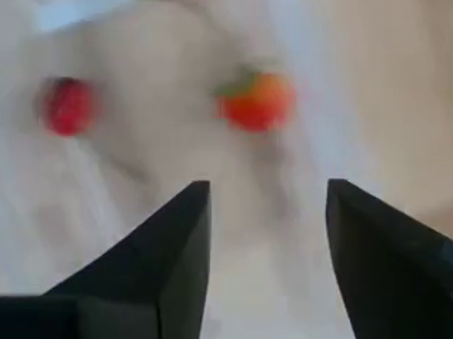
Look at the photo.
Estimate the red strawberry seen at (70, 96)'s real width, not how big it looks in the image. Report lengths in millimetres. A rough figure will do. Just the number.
19
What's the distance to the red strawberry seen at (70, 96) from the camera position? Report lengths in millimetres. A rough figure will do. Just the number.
185
